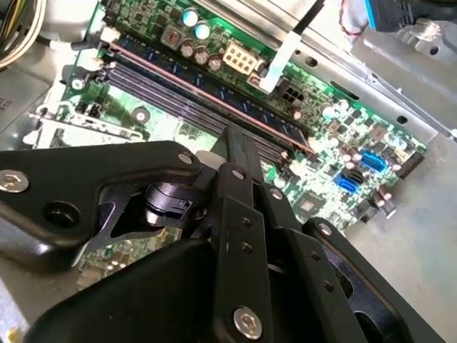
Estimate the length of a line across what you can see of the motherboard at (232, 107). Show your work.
Physical span ~ 24.2 cm
Edge pixels: (82, 51), (408, 174)
Span in pixels = sqrt((408 - 82)**2 + (174 - 51)**2) = 348 px
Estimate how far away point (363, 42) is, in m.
0.22
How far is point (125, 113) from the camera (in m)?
0.24
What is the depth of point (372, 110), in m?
0.25
